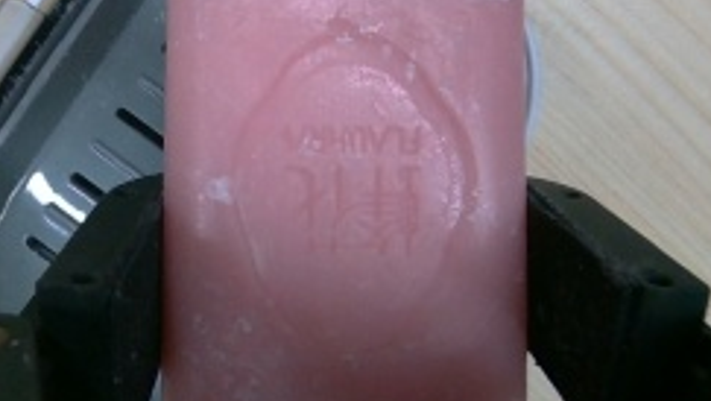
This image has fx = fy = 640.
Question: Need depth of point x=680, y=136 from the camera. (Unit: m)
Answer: 0.195

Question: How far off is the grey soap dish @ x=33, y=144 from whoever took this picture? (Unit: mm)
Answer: 124

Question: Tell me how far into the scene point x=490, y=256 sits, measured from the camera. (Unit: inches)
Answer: 3.4

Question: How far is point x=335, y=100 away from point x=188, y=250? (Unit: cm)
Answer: 2.8

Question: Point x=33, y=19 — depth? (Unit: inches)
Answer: 4.6

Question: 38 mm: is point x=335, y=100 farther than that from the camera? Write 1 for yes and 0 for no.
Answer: 1

